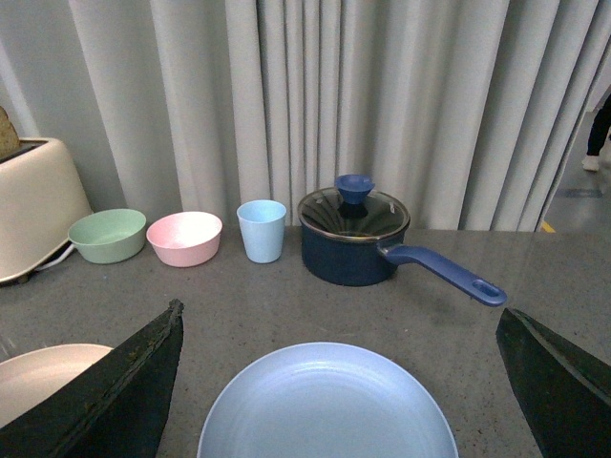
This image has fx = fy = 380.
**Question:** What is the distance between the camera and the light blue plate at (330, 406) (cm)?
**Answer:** 37 cm

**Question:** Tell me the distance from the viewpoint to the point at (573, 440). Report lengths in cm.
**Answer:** 8 cm

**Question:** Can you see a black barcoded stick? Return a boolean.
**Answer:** False

